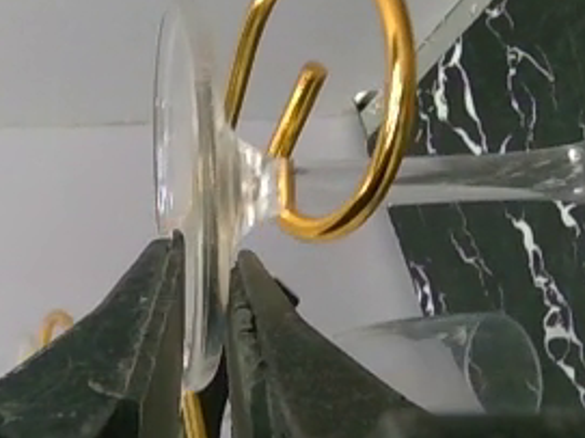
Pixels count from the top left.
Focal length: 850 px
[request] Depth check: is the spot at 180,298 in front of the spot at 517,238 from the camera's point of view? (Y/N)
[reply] Y
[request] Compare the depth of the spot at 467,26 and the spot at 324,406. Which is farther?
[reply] The spot at 467,26
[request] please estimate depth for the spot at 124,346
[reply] 3.7 inches
